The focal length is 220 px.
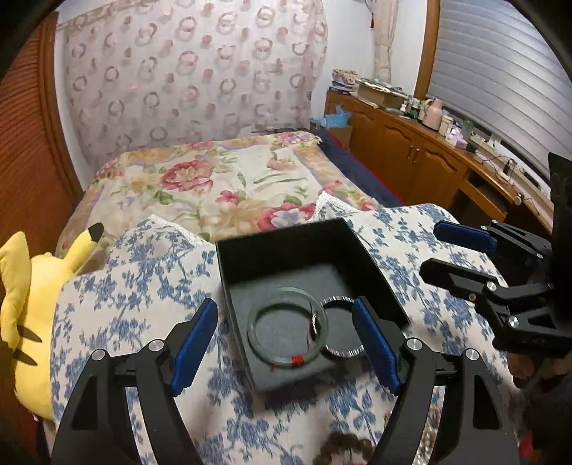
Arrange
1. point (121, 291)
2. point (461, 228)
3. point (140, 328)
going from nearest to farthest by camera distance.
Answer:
point (461, 228), point (140, 328), point (121, 291)

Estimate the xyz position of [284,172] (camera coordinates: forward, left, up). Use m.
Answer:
(0.945, 0.009, 0.316)

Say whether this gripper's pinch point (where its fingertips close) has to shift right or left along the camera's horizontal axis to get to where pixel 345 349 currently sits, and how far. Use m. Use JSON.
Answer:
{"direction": "right", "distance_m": 0.055}

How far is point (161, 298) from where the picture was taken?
202 millimetres

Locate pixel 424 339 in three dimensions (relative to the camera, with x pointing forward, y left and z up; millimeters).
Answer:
(188, -151, -104)

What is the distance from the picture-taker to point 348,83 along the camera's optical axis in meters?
1.563

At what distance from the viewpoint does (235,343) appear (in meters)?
0.181

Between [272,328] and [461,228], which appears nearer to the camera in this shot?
[461,228]

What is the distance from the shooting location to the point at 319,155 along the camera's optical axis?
3.593ft

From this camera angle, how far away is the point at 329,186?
2.861 feet

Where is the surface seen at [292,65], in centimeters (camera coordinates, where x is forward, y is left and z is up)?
(146.2, -5.8, 155.9)

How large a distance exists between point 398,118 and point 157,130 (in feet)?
6.233

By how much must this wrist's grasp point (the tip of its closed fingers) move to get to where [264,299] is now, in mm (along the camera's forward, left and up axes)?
(75, 20, -19)

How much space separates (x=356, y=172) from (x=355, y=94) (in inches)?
42.78

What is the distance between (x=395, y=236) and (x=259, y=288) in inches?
8.17

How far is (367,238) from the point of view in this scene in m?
0.284

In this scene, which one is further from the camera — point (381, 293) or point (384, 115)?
point (384, 115)

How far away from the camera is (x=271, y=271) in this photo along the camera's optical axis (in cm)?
22.7

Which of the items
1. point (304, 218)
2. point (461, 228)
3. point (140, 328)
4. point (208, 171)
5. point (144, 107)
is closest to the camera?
point (461, 228)

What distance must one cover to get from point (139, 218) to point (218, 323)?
683 millimetres

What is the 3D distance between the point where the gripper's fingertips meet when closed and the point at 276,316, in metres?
0.080

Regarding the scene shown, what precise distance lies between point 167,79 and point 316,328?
1.962 metres

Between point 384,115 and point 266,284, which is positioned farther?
point 384,115

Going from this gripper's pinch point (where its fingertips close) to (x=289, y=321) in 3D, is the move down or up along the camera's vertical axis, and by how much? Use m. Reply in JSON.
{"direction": "down", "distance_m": 0.038}

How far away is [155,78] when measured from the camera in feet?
3.717

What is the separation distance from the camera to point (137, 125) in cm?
133.6

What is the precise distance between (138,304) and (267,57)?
200.9 centimetres
